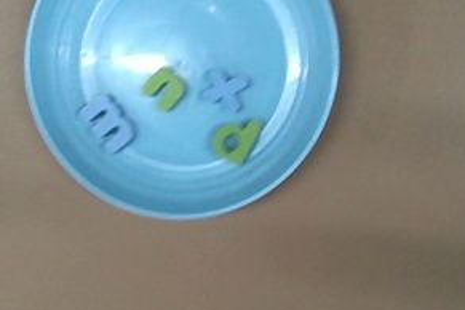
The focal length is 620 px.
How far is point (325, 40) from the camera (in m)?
0.380
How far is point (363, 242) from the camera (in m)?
0.411
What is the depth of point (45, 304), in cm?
44.5
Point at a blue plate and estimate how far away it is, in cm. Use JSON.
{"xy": [182, 56], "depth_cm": 41.1}
